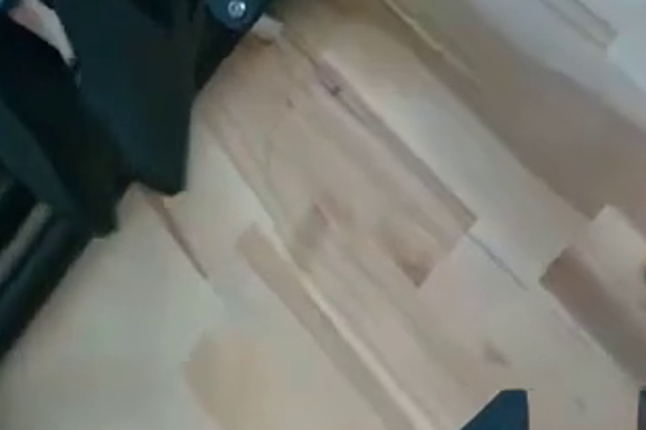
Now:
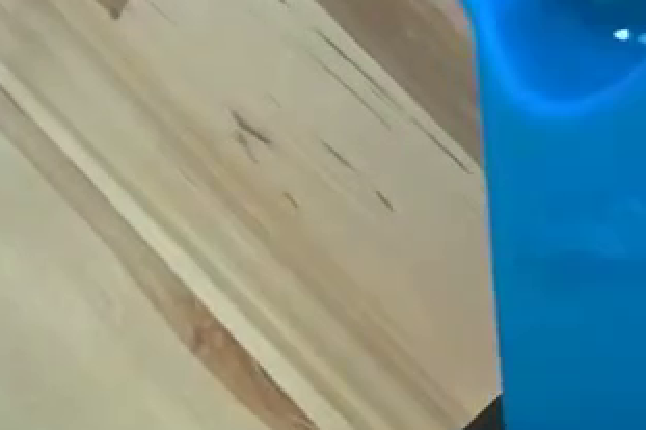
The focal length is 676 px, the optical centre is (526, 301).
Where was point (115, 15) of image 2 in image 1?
[417, 286]
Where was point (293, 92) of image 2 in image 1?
[527, 339]
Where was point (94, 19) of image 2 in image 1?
[402, 287]
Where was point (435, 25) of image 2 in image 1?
[619, 312]
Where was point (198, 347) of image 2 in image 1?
out of view
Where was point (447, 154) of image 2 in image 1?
[621, 381]
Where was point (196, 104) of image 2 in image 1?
[461, 340]
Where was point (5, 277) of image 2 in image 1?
out of view
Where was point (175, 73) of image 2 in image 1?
[451, 321]
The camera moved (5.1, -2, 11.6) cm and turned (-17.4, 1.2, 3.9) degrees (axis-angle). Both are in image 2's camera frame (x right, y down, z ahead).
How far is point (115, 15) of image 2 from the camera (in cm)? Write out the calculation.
Same point in image 1: (417, 286)
Lens distortion: small
Without the rotation = (417, 286) rotated by (17.4, -1.2, -3.9) degrees = (388, 81)
Disparity in x = 388 - 115 = 273 px
Pixels from centre = 388 - 526 = -138 px
Depth = (focal length * move right - pixels from centre * move ahead) / disparity = (676 * 5.1 - (-138) * 11.6) / 273 = (3447.6 - (-1600.8)) / 273 = 5048.4 / 273 = 18.5 cm
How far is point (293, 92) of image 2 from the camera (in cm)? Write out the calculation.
Same point in image 1: (527, 339)
Lens distortion: small
Without the rotation = (527, 339) rotated by (17.4, -1.2, -3.9) degrees = (508, 131)
Disparity in x = 508 - 293 = 215 px
Pixels from centre = 508 - 526 = -18 px
Depth = (focal length * move right - pixels from centre * move ahead) / disparity = (676 * 5.1 - (-18) * 11.6) / 215 = (3447.6 - (-208.8)) / 215 = 3656.4 / 215 = 17.0 cm
